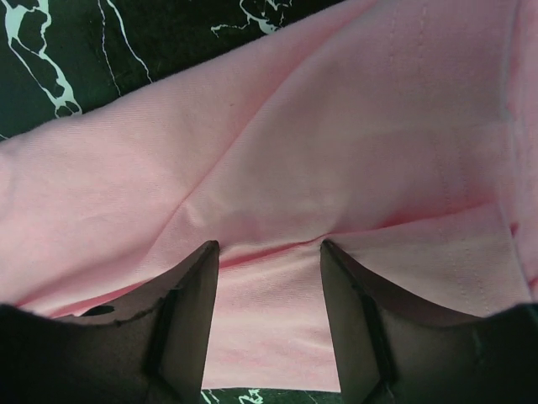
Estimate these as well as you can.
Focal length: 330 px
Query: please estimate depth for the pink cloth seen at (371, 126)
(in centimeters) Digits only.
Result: 11.4
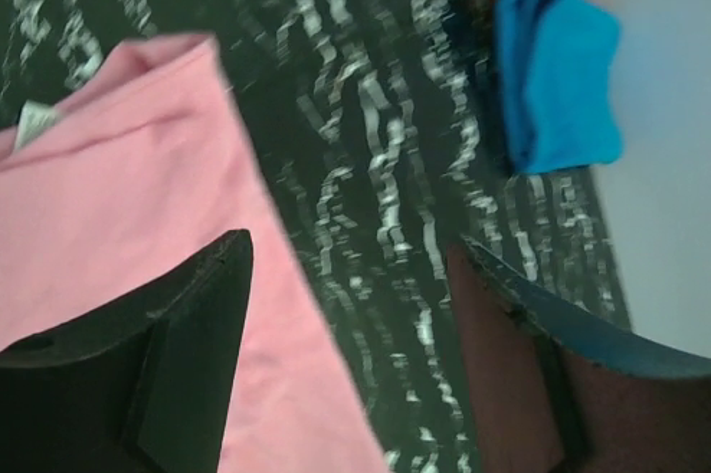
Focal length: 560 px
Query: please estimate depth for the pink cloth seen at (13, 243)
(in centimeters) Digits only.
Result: 25.9
